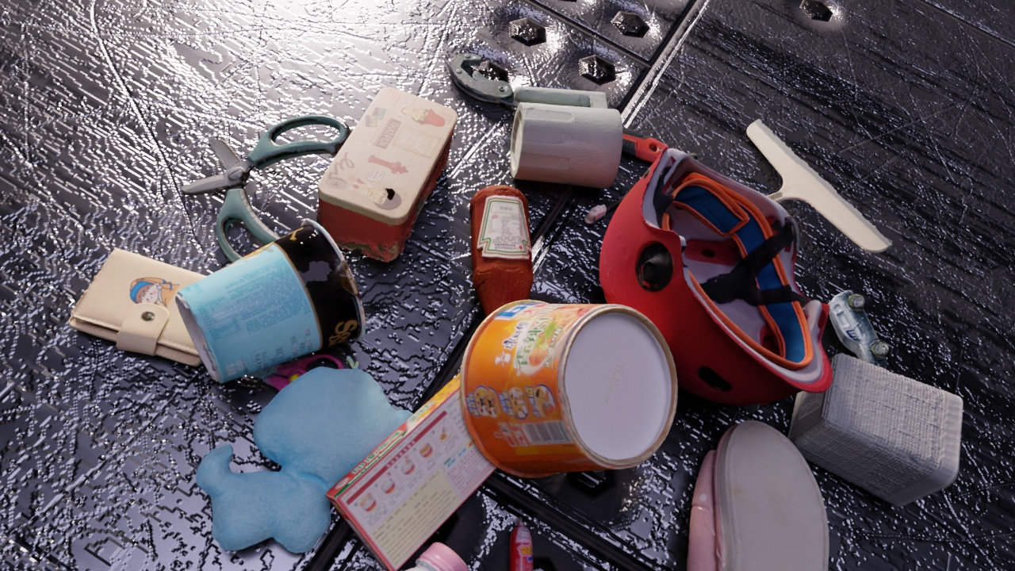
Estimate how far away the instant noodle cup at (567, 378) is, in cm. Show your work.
Edge pixels: (460, 387), (676, 387)
Actual span ≈ 17.1 cm
Span in the image = 676 - 460 = 216 px
Focal length ≈ 730 px
Distance = focal length * actual span / span in the image = 730 * 17.1 / 216 = 57.8 cm
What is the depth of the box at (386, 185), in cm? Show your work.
Edge pixels: (419, 96), (344, 247)
Actual span ≈ 16.4 cm
Span in the image = sqrt((419 - 344)^2 + (247 - 96)^2) = 169 px
Distance = focal length * actual span / span in the image = 730 * 16.4 / 169 = 70.8 cm
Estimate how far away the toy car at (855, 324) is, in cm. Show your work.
Edge pixels: (842, 291), (882, 367)
Actual span ≈ 8.7 cm
Span in the image = sqrt((882 - 842)^2 + (367 - 291)^2) = 86 px
Distance = focal length * actual span / span in the image = 730 * 8.7 / 86 = 73.8 cm
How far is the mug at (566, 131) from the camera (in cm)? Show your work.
Edge pixels: (511, 138), (623, 138)
Actual span ≈ 11.9 cm
Span in the image = 623 - 511 = 112 px
Distance = focal length * actual span / span in the image = 730 * 11.9 / 112 = 77.6 cm
